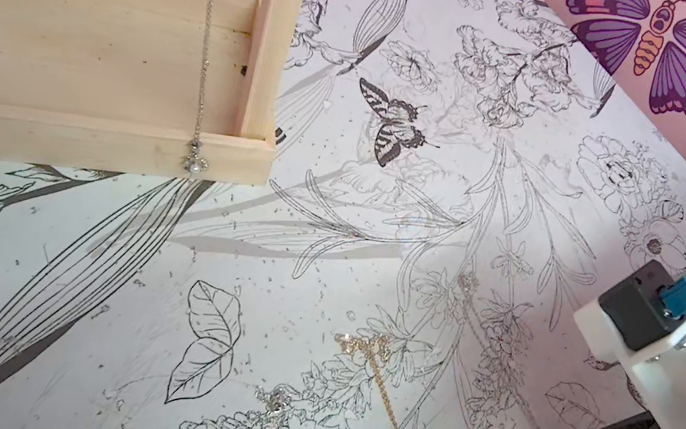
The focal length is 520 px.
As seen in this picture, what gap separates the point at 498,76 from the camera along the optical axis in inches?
20.91

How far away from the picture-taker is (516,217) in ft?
1.400

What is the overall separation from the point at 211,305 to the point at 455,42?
14.66 inches

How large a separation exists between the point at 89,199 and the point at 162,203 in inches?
1.50

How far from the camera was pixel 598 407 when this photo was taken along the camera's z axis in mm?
350

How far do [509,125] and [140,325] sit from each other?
0.361 m

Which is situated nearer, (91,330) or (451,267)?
(91,330)

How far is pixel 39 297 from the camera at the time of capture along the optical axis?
29.4 cm

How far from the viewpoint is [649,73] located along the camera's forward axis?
0.615 metres

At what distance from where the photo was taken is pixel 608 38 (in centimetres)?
65.1

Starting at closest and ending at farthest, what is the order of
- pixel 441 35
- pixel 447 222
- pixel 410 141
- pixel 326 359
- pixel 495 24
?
pixel 326 359 < pixel 447 222 < pixel 410 141 < pixel 441 35 < pixel 495 24

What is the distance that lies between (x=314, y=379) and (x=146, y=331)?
9.3 cm

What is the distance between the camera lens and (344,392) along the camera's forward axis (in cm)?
30.8

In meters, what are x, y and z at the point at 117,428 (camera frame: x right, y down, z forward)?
(-0.104, 0.096, 0.270)

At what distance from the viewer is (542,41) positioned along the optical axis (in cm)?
60.2

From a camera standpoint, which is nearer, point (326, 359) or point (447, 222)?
point (326, 359)

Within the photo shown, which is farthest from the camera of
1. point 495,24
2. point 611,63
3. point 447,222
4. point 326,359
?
point 611,63

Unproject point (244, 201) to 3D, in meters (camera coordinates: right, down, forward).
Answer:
(-0.062, -0.008, 0.360)

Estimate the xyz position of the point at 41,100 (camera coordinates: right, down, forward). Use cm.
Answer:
(-18.0, -6.6, 35.2)

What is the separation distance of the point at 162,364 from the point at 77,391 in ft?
0.122

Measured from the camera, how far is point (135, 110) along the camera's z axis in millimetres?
370

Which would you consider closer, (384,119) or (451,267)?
(451,267)

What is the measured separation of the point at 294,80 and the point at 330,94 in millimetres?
30
